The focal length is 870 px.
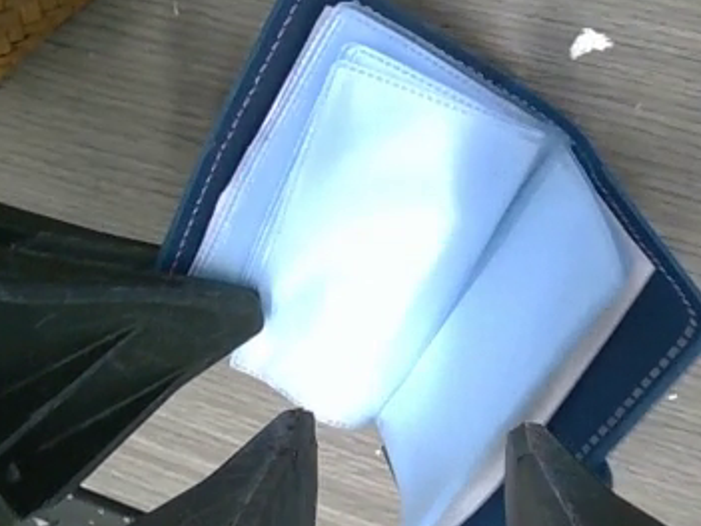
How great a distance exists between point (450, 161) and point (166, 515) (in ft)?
0.43

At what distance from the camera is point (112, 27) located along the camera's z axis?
10.48 inches

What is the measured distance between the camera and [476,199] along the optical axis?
212mm

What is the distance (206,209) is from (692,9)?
126mm

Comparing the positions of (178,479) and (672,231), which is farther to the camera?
(178,479)

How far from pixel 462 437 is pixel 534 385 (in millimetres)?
25

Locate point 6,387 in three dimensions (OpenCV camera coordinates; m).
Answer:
(-0.073, 0.027, 0.191)

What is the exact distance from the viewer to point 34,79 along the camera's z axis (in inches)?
11.09

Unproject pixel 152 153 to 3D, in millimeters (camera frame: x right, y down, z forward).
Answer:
(-59, -33, 273)

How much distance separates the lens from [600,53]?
216mm

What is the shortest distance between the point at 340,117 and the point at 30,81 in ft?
0.41

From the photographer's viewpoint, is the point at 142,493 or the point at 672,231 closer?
the point at 672,231

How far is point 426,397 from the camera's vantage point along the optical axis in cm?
22.1

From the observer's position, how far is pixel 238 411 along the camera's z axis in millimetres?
288

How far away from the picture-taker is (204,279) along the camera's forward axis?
0.719 ft

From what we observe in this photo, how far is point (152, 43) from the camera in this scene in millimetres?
263

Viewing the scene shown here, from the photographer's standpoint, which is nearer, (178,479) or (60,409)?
(60,409)

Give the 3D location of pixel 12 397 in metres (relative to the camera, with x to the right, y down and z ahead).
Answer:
(-0.073, 0.029, 0.192)

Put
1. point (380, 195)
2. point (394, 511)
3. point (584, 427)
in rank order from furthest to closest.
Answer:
point (394, 511) > point (380, 195) > point (584, 427)

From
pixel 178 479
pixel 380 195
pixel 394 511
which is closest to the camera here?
pixel 380 195

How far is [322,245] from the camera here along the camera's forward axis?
0.727 feet
